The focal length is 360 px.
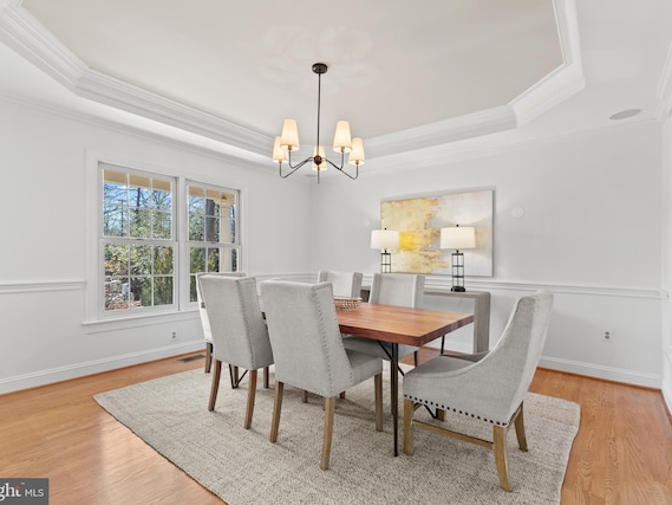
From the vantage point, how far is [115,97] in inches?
122

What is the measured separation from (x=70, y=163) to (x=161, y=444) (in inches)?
103

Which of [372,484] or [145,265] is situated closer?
[372,484]

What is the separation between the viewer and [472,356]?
7.27 feet

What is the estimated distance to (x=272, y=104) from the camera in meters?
3.41

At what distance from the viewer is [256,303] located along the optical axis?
2.47m

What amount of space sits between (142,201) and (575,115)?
4.26 meters

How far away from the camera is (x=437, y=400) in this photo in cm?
188

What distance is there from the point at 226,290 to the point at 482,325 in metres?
2.61

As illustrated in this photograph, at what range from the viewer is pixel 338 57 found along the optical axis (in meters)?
2.57

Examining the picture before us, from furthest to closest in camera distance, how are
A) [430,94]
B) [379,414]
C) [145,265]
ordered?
[145,265] → [430,94] → [379,414]

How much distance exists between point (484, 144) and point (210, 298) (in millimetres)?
3203

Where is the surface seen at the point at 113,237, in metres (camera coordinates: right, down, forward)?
(-2.22, -0.16, 3.69)

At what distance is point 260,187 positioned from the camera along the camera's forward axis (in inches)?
198

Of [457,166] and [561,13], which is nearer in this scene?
[561,13]

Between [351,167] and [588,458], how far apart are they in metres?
4.09

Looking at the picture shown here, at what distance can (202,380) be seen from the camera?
3.29 meters

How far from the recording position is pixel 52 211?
3233 mm

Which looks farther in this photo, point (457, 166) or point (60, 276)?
point (457, 166)

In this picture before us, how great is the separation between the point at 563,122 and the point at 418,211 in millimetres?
1769

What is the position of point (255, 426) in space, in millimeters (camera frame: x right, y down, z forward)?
(-531, 1150, 2415)

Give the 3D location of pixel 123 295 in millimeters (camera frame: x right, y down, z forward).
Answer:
(-2185, 436, 3783)

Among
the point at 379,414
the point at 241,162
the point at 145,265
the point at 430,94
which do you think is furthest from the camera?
the point at 241,162
